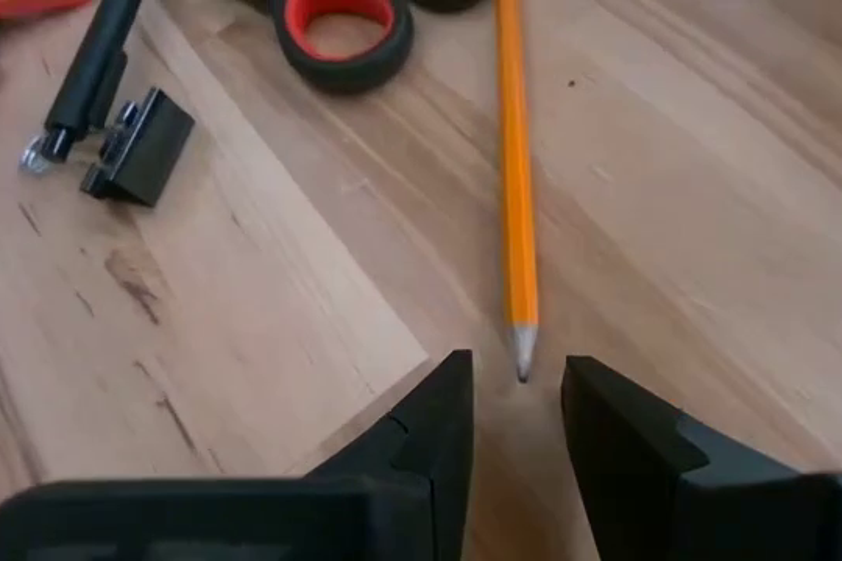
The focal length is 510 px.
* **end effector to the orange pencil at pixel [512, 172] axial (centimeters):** 4
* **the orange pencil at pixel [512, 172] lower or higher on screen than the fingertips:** higher
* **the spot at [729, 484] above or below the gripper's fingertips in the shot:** below
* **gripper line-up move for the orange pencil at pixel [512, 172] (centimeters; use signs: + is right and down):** (0, -4)
